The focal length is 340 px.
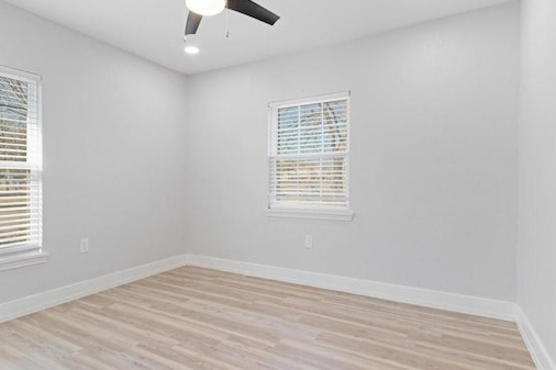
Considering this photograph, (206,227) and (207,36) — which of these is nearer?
(207,36)

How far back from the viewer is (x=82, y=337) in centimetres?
242

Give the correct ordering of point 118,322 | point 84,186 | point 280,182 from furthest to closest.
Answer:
point 280,182, point 84,186, point 118,322

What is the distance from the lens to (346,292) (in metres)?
3.59

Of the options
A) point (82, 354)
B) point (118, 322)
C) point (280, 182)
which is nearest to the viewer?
point (82, 354)

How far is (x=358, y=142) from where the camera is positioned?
3546 mm

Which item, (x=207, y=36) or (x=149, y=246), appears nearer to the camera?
(x=207, y=36)

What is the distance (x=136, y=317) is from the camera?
2.81m

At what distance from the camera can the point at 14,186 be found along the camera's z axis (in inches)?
109

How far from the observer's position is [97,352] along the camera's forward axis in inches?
87.1

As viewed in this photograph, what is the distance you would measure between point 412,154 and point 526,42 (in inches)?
46.4

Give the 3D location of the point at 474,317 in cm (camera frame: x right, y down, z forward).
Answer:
(164, 112, 298)

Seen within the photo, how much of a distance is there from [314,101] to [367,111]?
63 cm

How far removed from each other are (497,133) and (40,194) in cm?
406

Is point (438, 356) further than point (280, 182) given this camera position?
No

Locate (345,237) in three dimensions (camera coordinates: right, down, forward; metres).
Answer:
(0.70, 0.55, 3.63)

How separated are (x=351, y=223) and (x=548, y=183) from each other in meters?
1.77

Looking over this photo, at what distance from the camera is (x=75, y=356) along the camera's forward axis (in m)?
2.16

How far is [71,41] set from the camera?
10.3 feet

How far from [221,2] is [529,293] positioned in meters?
2.90

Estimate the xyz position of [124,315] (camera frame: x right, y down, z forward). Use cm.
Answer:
(-133, 113, 284)

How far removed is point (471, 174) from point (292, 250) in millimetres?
1953

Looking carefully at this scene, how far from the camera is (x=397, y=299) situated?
3.37 meters
